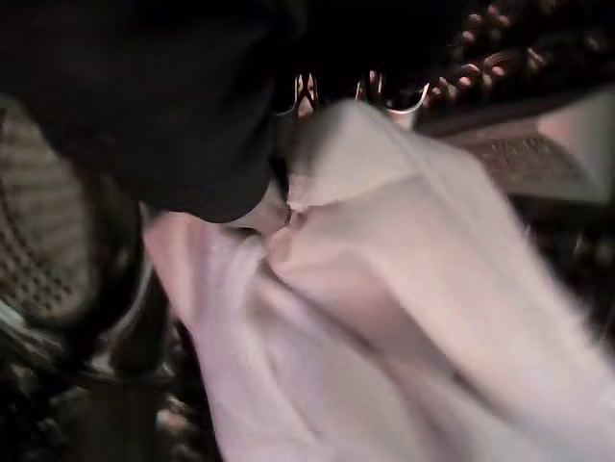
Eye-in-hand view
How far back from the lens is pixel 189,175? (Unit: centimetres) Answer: 7.0 cm.
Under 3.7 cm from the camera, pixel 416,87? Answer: No.
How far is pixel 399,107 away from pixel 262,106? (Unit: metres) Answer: 0.044 m.
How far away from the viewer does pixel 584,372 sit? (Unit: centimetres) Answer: 9.3 cm.
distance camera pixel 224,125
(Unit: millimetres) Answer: 61 mm.
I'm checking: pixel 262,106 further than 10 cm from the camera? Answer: No.
